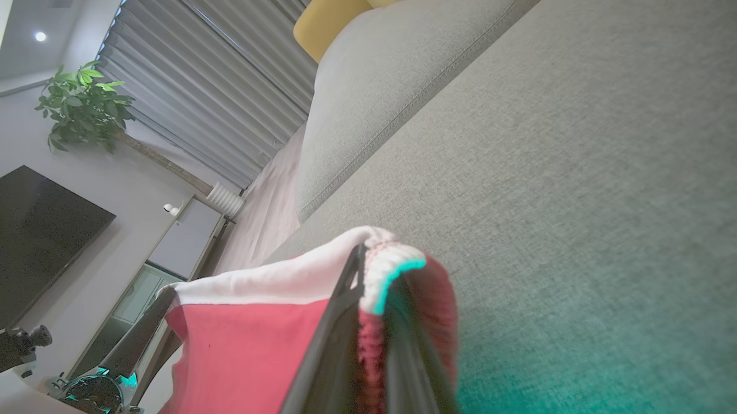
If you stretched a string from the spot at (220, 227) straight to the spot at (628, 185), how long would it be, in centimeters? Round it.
Somewhere around 314 cm.
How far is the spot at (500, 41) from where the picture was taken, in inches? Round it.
Approximately 10 in.
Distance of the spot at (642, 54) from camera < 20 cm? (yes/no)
yes
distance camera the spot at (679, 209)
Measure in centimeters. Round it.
I'd say 9 cm.
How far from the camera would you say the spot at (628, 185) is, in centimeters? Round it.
Around 10 cm.
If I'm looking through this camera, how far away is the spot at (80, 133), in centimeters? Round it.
Somewhere near 246 cm.
